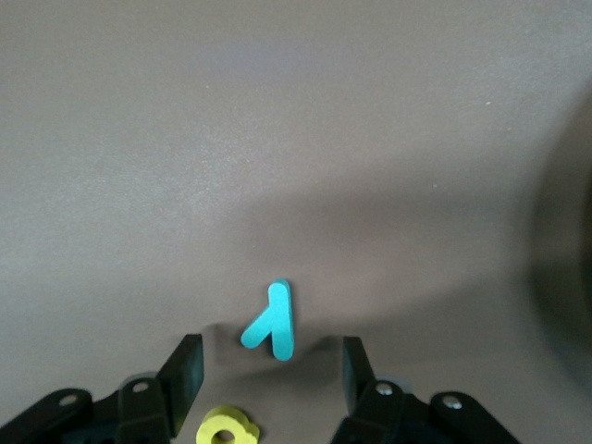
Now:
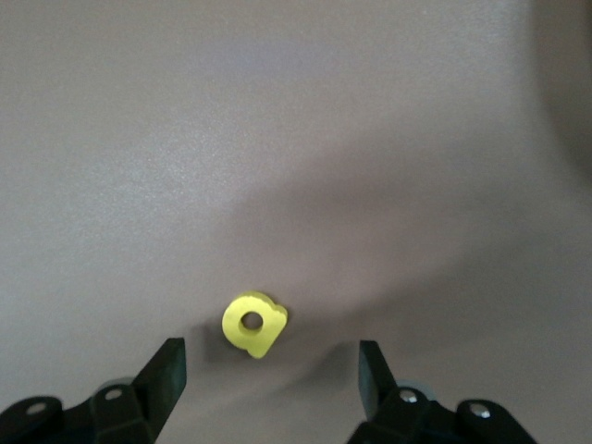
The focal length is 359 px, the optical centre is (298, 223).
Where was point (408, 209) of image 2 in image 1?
[388, 360]
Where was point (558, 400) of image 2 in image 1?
out of view
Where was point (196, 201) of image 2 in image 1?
[191, 315]
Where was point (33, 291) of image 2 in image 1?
[21, 368]
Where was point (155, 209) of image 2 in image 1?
[151, 315]
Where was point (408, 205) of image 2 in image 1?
[389, 356]
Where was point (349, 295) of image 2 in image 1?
[319, 427]
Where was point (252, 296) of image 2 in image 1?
[228, 415]
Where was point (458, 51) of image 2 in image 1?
[461, 225]
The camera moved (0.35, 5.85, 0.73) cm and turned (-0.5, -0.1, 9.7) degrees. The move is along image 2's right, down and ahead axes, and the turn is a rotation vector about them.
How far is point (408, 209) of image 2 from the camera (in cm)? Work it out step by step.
Match in image 1: (388, 360)
Lens distortion: small
Corrected for the turn = (388, 360) rotated by (0.5, 0.1, -9.7) degrees = (410, 339)
Parallax in y = 339 - 209 = 130 px
Pixels from centre = 339 - 223 = 116 px
Depth = (focal length * move down - pixels from centre * move ahead) / parallax = (359 * 5.85 - 116 * 0.73) / 130 = (2100.15 - 84.68) / 130 = 2015.47 / 130 = 15.5 cm
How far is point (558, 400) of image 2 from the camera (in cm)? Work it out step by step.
Match in image 1: out of view, so can't triangulate
Estimated depth ≈ 16.0 cm
